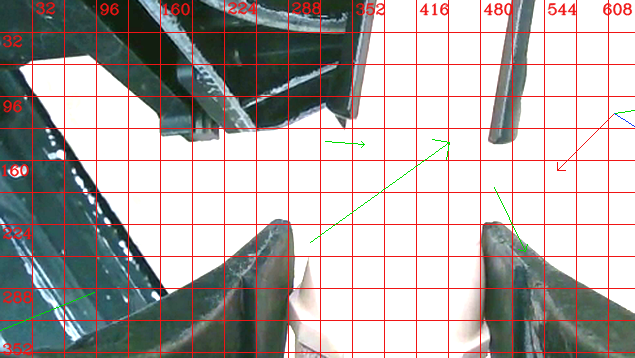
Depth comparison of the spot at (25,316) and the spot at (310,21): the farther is the spot at (25,316).
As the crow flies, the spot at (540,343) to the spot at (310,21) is 89 mm.
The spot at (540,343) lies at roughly 86 mm from the camera.
